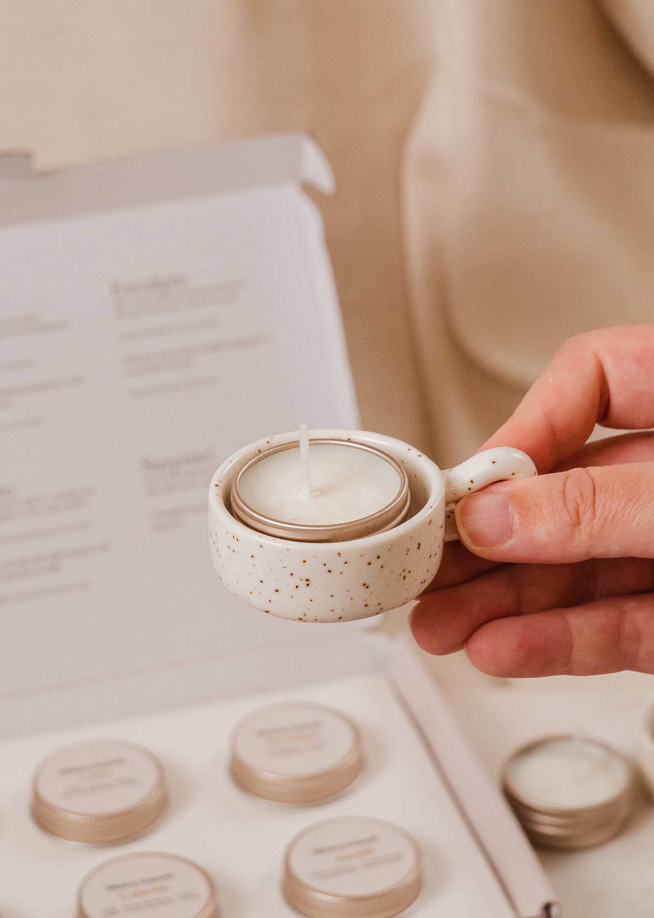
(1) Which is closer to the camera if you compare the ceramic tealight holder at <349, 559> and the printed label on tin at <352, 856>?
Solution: ceramic tealight holder
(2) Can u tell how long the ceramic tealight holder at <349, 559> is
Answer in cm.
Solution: 7.5
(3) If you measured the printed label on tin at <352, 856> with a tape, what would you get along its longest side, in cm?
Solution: 3.7
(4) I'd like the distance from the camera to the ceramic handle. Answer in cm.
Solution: 35.1
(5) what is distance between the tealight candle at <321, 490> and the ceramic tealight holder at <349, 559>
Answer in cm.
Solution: 2.5
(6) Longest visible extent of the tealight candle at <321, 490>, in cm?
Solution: 4.1
